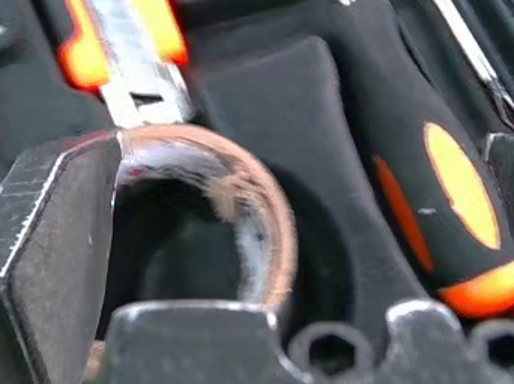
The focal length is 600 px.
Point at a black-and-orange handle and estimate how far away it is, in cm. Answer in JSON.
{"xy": [435, 182], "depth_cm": 13.5}
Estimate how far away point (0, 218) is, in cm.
6.5
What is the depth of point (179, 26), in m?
0.157
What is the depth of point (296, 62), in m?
0.145
